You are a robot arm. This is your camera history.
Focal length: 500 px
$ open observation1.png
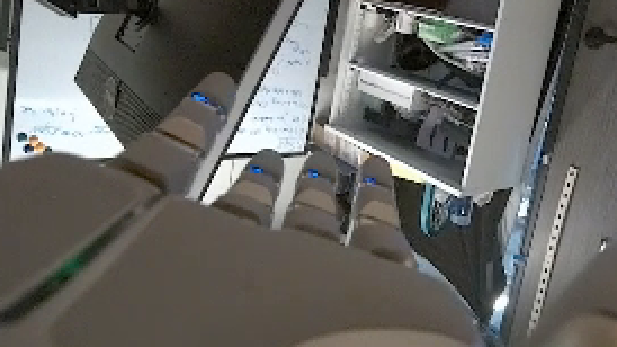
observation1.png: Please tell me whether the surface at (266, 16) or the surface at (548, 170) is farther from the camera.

the surface at (548, 170)

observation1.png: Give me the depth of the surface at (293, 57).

2.25 m

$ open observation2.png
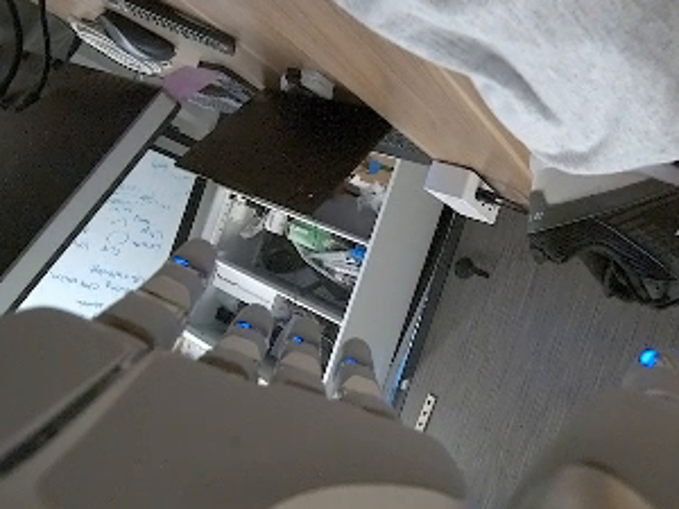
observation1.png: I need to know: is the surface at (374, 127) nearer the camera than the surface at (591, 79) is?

no

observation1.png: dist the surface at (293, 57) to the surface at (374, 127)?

0.60 m

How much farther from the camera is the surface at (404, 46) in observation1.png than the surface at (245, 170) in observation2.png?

1.69 m

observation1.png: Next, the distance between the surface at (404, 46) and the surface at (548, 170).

0.91 m

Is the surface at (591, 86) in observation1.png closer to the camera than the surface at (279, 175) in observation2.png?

no

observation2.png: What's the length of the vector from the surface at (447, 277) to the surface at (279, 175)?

1.54 m

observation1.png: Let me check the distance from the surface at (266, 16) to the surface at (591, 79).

1.77 m

